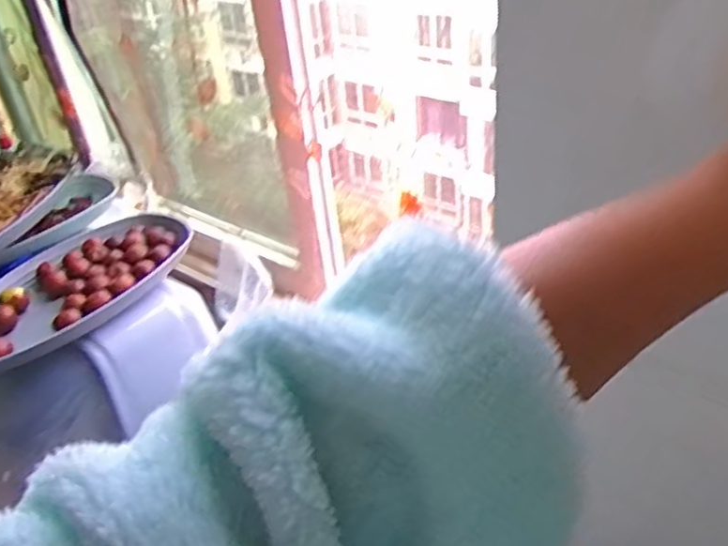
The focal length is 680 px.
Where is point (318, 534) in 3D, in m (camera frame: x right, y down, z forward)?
(-0.015, 0.084, 0.218)

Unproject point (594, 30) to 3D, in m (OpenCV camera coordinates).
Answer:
(0.162, -0.171, 0.481)

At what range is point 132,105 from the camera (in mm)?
1055

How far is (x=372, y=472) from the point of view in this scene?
242 mm

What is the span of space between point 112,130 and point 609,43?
2.781ft

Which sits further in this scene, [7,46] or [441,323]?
[7,46]

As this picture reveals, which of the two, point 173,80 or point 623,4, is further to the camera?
point 173,80

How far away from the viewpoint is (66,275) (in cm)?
81.7

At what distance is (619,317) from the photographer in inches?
10.91

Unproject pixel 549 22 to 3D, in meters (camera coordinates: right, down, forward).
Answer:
(0.127, -0.171, 0.468)

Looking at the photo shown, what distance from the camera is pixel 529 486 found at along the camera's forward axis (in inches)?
9.24

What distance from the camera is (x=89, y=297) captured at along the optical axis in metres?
0.741

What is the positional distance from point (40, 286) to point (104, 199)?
19.4cm

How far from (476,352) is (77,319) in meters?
0.605

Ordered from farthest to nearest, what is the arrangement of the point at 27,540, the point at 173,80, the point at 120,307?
the point at 173,80 → the point at 120,307 → the point at 27,540

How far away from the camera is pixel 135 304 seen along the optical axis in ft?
2.569

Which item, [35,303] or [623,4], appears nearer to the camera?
[623,4]

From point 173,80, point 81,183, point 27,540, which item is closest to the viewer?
point 27,540

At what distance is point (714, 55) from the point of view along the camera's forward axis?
0.502 m

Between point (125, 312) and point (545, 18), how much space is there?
546 mm

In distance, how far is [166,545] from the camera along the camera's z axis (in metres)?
0.207

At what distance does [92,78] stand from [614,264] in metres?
1.014

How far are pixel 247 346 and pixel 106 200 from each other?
0.786 meters
